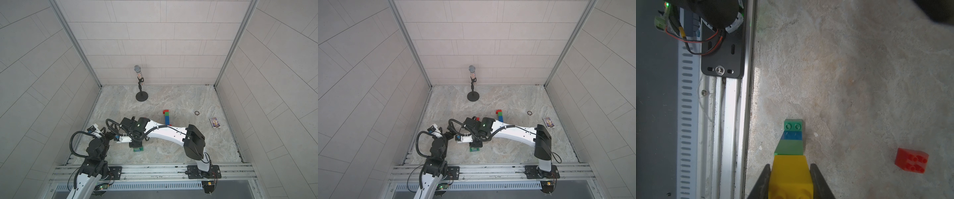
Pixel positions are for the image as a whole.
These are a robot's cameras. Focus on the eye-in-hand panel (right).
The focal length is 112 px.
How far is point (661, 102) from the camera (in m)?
0.211
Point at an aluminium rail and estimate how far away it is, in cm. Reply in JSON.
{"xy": [729, 120], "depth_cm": 21.4}
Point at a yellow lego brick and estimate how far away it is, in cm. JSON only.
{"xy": [790, 172], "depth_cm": 8.2}
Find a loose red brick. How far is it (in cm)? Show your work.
Location: (911, 160)
Opposite edges: (909, 171), (913, 150)
Apparent span = √((913 − 909)² + (171 − 150)²) = 21 px
True span ≈ 3.7 cm
Distance = focal length × true span ÷ apparent span = 112 × 3.7 ÷ 21 = 19.7 cm
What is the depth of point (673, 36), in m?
0.155
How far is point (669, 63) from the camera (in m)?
0.203
